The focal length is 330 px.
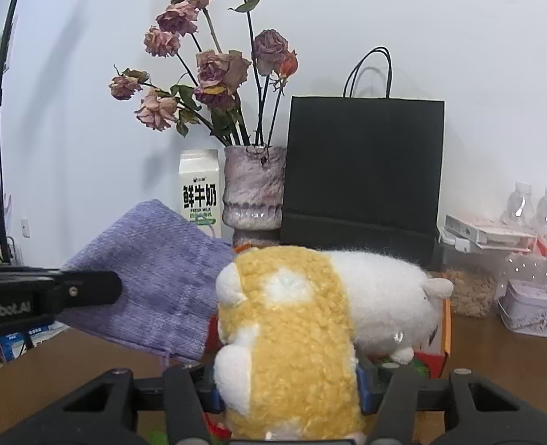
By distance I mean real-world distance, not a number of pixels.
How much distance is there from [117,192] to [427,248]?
2.680ft

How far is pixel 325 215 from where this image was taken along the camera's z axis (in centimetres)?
52.5

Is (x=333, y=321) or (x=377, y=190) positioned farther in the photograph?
(x=377, y=190)

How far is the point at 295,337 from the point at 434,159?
0.409m

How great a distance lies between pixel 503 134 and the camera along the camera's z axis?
0.465 metres

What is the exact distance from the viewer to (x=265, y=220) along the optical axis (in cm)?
56.2

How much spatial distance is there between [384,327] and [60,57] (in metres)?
1.344

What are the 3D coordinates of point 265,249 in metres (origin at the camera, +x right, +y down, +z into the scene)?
(-0.003, 0.011, 0.139)

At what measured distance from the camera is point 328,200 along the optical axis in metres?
0.520

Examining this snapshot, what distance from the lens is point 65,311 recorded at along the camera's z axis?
0.488 feet

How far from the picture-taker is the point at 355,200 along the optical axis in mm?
498

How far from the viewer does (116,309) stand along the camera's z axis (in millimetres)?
177

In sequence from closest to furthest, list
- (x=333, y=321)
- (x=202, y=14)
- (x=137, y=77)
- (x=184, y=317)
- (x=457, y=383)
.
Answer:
(x=457, y=383)
(x=333, y=321)
(x=184, y=317)
(x=137, y=77)
(x=202, y=14)

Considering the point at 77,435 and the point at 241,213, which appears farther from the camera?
the point at 241,213

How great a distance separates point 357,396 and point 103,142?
100.1 cm

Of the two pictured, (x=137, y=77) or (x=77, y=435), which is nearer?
(x=77, y=435)

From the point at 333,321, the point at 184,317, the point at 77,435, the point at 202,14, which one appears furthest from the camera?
the point at 202,14

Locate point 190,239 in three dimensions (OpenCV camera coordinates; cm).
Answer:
(-5.6, 1.0, 21.8)

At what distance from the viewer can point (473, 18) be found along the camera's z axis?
1.448 feet

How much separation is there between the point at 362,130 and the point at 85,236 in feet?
3.113

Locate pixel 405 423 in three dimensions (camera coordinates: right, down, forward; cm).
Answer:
(2.8, 4.2, 5.7)

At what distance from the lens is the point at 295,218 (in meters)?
0.548

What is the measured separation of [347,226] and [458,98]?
31.3cm
